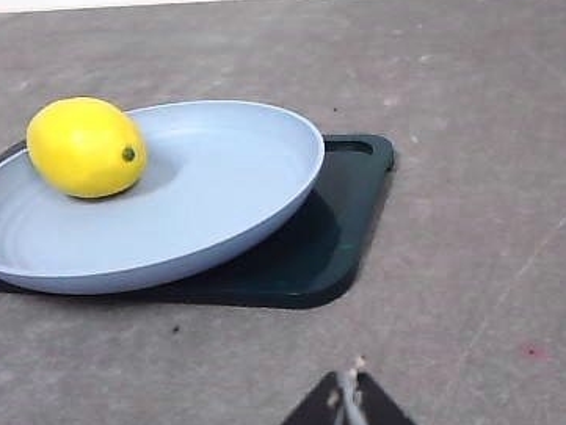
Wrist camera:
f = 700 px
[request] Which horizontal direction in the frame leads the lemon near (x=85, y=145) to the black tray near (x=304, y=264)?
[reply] Right
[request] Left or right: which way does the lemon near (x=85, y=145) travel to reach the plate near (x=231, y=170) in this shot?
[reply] Right
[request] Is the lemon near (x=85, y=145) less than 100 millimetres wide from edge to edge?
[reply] Yes
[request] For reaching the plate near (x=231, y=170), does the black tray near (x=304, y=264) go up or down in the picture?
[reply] Up
